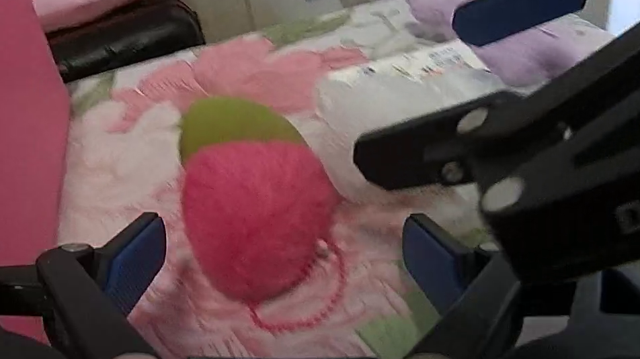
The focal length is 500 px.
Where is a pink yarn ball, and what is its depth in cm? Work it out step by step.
Location: (259, 204)
Edges: (224, 143), (295, 284)
Apparent span = √((295 − 224)² + (284 − 143)²) = 158 px
True span ≈ 5.7 cm
Depth = focal length × true span ÷ apparent span = 500 × 5.7 ÷ 158 = 18.0 cm
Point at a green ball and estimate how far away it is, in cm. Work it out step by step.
Location: (214, 119)
Edges: (180, 134), (281, 116)
Apparent span = √((281 − 180)² + (134 − 116)²) = 103 px
True span ≈ 4.3 cm
Depth = focal length × true span ÷ apparent span = 500 × 4.3 ÷ 103 = 20.9 cm
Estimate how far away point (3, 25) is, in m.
0.213
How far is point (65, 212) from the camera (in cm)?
22.9
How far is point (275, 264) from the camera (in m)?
0.161
